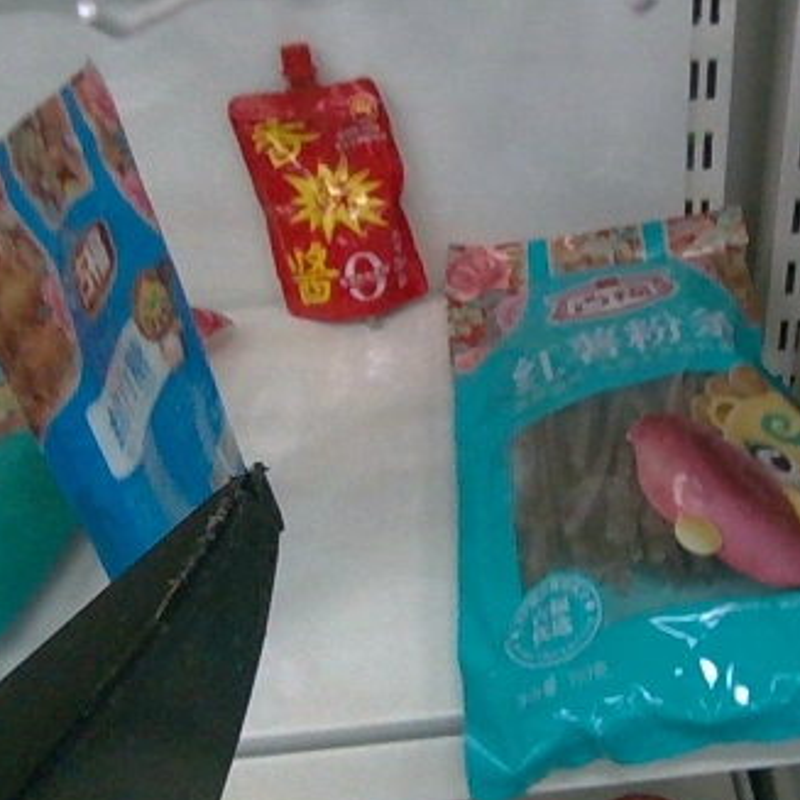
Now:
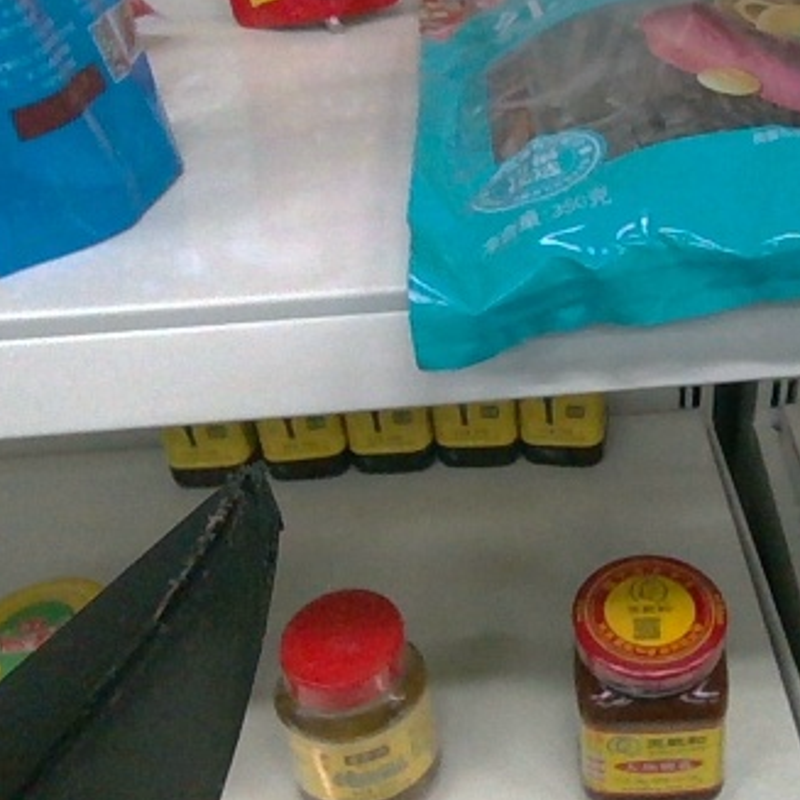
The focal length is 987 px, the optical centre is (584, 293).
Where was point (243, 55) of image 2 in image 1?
[300, 360]
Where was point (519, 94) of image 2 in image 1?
[537, 490]
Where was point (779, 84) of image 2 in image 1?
[735, 537]
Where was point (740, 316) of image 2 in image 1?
[703, 746]
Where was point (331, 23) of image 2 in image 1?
[371, 320]
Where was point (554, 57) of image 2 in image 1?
[563, 443]
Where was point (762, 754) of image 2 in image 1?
out of view
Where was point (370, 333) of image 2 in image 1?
[431, 749]
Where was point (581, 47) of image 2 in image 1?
[584, 438]
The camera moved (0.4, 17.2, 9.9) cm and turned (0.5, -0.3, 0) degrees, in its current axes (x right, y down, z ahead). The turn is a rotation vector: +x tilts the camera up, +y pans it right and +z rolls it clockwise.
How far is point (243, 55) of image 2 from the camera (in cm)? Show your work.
Same point in image 1: (300, 360)
Lens distortion: small
Corrected for the turn = (300, 360) rotated by (-0.5, 0.3, 0) degrees = (305, 369)
Shift in y = 369 - 55 = 314 px
Pixels from centre = 369 - 293 = 76 px
Depth = (focal length × move down - pixels from centre × move ahead) / shift = (987 × 17.2 - 76 × 9.9) / 314 = (16976.4 - 752.4) / 314 = 16224 / 314 = 51.7 cm
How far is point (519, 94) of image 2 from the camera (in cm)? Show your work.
Same point in image 1: (537, 490)
Lens distortion: small
Corrected for the turn = (537, 490) rotated by (-0.5, 0.3, 0) degrees = (542, 499)
Shift in y = 499 - 94 = 405 px
Pixels from centre = 499 - 293 = 206 px
Depth = (focal length × move down - pixels from centre × move ahead) / shift = (987 × 17.2 - 206 × 9.9) / 405 = (16976.4 - 2039.4) / 405 = 14937 / 405 = 36.9 cm
